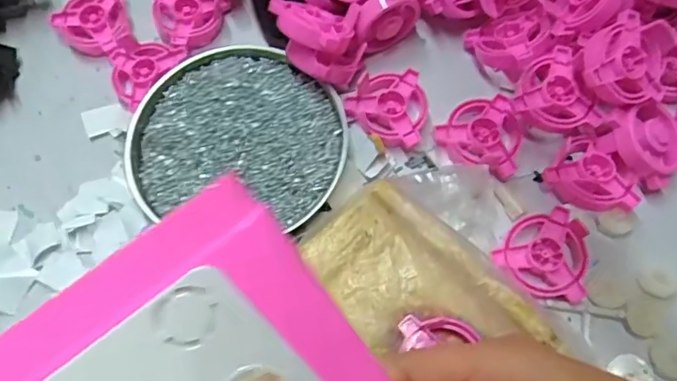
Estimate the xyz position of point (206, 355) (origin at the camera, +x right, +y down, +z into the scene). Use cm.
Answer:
(-4.0, 5.0, 16.8)

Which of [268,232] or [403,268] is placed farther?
[403,268]

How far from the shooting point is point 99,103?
0.394 meters

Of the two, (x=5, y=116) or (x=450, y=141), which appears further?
(x=5, y=116)

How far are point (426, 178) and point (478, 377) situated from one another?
0.161 meters

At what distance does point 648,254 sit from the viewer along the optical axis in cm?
33.6

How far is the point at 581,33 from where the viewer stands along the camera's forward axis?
353mm

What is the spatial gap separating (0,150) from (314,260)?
240 mm

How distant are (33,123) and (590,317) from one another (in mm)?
386

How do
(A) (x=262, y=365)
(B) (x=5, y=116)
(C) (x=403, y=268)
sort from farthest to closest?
(B) (x=5, y=116) → (C) (x=403, y=268) → (A) (x=262, y=365)

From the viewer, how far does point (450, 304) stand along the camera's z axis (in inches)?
12.13

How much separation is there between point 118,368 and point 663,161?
324mm

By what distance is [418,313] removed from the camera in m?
0.307

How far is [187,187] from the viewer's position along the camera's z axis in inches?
13.99

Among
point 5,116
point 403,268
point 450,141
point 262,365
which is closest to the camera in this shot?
point 262,365

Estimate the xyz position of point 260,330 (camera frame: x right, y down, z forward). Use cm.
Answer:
(-2.4, 4.4, 17.5)

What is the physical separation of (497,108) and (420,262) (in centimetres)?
12.1

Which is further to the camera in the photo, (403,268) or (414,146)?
(414,146)

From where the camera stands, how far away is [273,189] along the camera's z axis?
0.351 m

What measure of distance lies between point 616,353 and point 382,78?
0.218m

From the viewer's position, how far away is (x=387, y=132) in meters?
0.359

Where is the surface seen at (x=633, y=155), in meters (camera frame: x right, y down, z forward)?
(0.176, -0.021, 0.331)

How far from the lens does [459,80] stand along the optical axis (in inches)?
15.24
